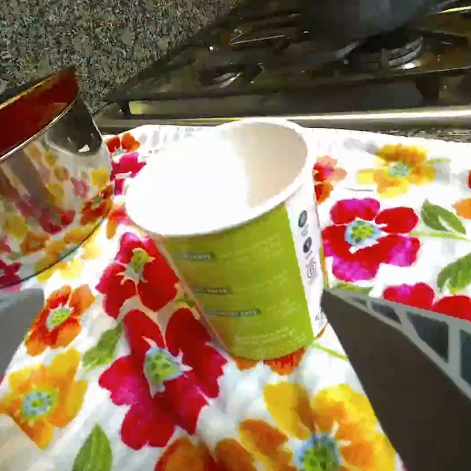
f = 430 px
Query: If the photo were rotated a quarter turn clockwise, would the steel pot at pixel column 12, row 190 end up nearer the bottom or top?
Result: top
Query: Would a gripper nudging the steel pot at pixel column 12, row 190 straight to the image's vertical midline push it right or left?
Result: right
